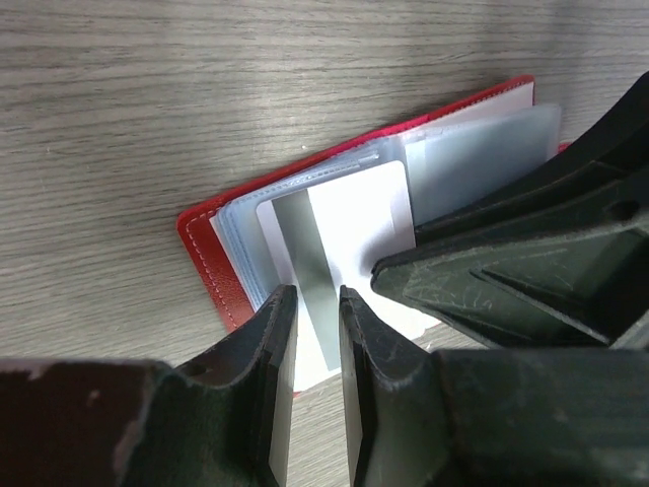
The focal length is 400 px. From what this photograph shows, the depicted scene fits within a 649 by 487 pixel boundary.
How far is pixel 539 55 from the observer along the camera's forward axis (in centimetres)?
17.5

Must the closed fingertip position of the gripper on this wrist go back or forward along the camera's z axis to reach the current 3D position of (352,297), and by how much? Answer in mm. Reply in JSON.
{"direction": "back", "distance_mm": 26}

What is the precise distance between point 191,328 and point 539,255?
0.125 m

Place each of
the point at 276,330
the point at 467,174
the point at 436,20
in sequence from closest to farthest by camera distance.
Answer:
1. the point at 276,330
2. the point at 436,20
3. the point at 467,174

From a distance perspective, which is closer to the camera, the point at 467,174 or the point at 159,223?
the point at 159,223

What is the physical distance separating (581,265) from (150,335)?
0.149m

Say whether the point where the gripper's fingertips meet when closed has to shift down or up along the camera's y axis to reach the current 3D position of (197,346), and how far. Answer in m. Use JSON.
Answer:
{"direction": "down", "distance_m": 0.021}

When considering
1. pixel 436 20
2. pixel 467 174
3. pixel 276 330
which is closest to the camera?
pixel 276 330

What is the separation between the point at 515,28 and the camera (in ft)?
0.532

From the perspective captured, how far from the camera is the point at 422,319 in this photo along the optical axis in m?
0.190

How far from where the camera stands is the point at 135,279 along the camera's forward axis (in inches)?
5.19

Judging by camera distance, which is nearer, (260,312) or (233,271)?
(260,312)

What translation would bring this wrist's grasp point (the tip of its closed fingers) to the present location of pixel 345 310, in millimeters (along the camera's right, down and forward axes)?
(9, 0, -37)

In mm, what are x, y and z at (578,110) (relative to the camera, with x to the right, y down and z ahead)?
(131, -70, 204)

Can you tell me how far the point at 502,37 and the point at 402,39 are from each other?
0.051 metres

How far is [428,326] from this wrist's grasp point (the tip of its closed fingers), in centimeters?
7.4

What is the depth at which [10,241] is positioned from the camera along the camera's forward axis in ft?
0.361

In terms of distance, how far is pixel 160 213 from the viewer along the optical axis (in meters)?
0.127

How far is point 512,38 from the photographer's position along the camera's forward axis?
0.164 meters

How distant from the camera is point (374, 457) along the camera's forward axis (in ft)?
0.218

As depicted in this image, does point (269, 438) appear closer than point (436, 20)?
Yes

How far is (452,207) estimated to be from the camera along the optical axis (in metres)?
0.170

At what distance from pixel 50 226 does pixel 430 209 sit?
134 mm

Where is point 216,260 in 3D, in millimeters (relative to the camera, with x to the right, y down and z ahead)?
(-38, 5, 141)

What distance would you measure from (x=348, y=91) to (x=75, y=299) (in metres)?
0.114

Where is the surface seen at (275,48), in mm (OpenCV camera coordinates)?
(-15, -61, 122)

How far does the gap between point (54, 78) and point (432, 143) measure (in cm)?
12.6
